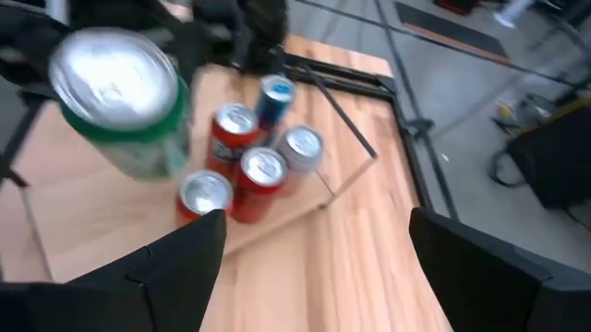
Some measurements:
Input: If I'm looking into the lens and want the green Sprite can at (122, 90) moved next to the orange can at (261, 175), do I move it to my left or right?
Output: left
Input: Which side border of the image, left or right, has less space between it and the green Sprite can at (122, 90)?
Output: left
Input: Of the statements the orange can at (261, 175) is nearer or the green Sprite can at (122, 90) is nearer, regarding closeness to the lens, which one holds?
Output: the green Sprite can is nearer
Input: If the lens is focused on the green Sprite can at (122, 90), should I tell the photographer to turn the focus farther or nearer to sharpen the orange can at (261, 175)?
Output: farther
